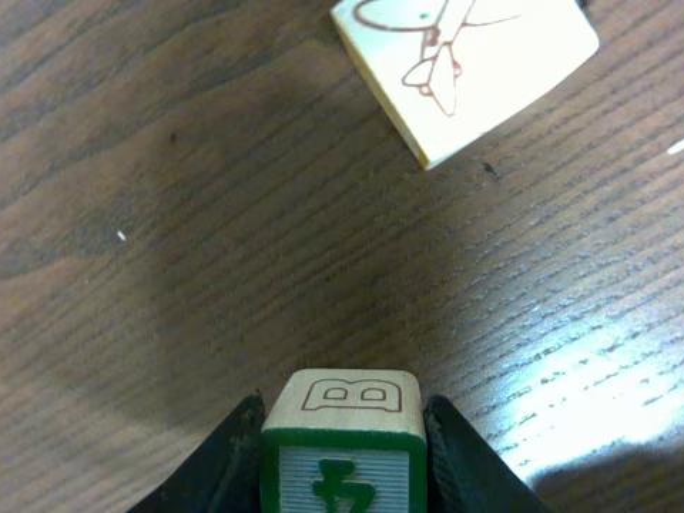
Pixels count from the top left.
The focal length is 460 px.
Depth estimate for pixel (14, 101), please. Measure in centimeters.
=> 12
Is pixel (371, 472) more distant from the camera than 20 centimetres? Write 1 for yes and 0 for no.
=> 0
Estimate the distance from the camera to pixel (515, 207). Measure in centimeters.
=> 10
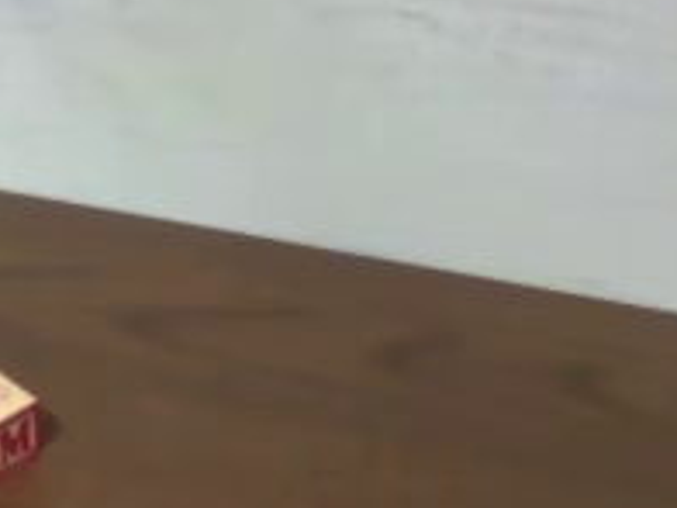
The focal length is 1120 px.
Depth estimate for pixel (602, 485), please. Measure in centimeters.
=> 52
Is pixel (398, 336) more distant from the camera than 20 centimetres? Write 1 for yes and 0 for no.
=> 1
Estimate the distance from the camera to pixel (578, 426). Measure in centimeters.
=> 55
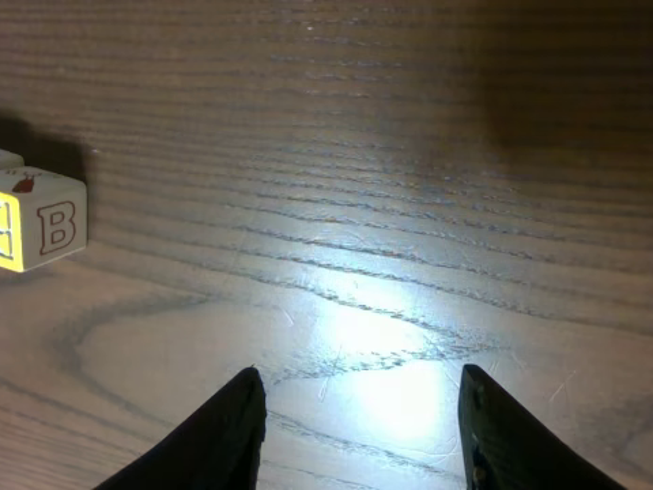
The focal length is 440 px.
Depth estimate for pixel (429, 338), please. Measure in centimeters.
=> 16
Is pixel (271, 200) more distant from the camera than 7.5 centimetres? Write 1 for yes and 0 for no.
=> 1
Estimate the distance from the camera to pixel (629, 278). Measure in centimeters.
=> 13
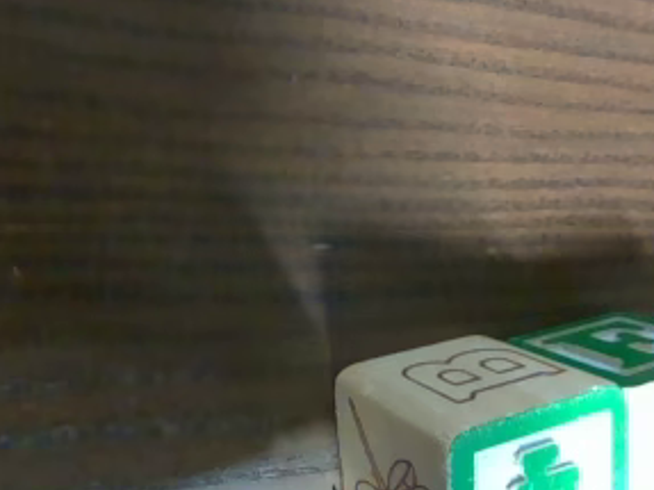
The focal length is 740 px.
Depth estimate for pixel (630, 55), please. Measure in centimeters.
=> 13
Is pixel (406, 67) more distant from the camera than 5 centimetres? Write 1 for yes and 0 for no.
=> 1
Estimate the distance from the camera to pixel (190, 3). Measure in centimeters.
=> 10
